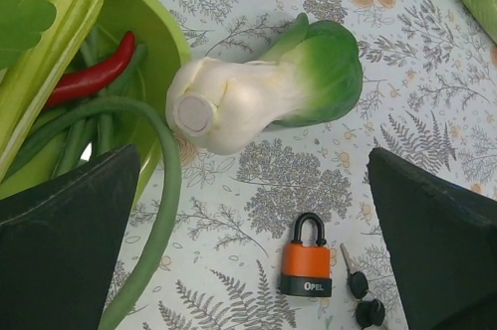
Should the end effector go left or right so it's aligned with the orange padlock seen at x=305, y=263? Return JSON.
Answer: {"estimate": "right"}
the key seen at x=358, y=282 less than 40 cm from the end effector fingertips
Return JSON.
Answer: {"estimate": true}
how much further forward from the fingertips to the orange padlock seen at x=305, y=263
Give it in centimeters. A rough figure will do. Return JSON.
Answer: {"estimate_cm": 3}
